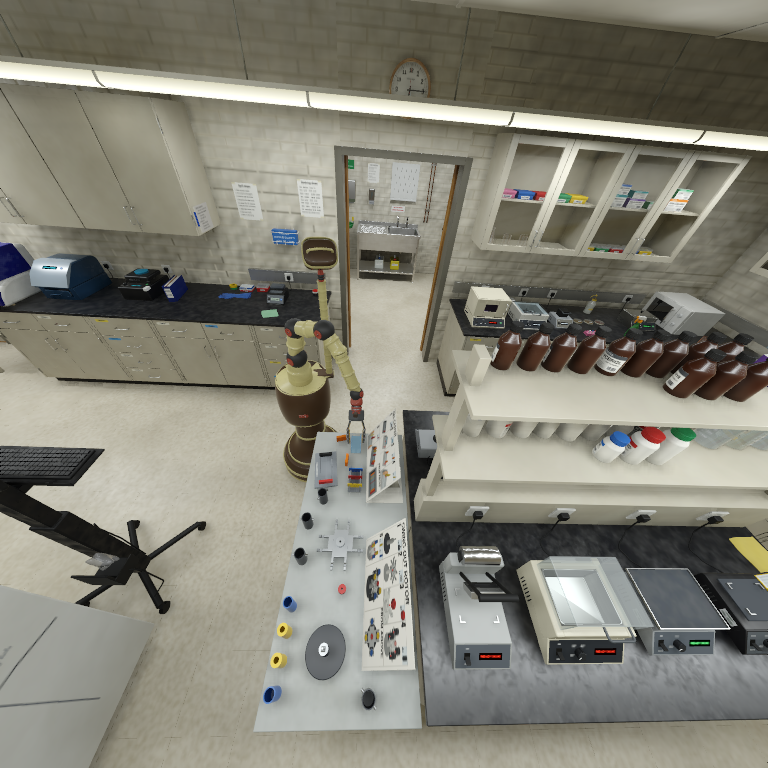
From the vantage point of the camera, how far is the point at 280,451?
2.538m

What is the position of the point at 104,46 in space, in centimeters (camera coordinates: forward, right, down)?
(183.1, -190.1, -229.6)

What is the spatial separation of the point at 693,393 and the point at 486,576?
91.0cm

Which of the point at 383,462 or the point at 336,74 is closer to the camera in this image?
the point at 383,462

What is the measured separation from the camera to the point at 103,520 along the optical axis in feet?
6.605

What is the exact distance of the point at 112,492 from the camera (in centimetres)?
216.5

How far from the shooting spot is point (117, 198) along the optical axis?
2.063 meters

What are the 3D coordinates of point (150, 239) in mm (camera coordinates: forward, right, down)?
(2643, -2292, -1418)

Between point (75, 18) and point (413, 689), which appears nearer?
point (413, 689)

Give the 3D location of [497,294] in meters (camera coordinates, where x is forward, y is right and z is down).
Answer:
(2.587, 1.090, -0.860)

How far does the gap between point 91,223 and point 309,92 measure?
6.822 feet

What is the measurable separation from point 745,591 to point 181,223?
12.765 ft

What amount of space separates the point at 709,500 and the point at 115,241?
15.615ft

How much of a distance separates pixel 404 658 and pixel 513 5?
2.767 meters

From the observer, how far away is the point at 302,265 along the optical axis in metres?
2.821

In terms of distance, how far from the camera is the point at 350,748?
1344 mm

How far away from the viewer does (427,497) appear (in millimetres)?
1131

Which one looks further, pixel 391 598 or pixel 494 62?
pixel 494 62

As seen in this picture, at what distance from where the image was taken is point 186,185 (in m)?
2.073

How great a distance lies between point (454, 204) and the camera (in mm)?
2512

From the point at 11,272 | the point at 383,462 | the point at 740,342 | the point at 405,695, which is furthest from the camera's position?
the point at 11,272

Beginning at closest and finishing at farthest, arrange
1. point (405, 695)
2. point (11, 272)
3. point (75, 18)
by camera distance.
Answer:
point (405, 695), point (75, 18), point (11, 272)

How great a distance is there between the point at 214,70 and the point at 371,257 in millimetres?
4113
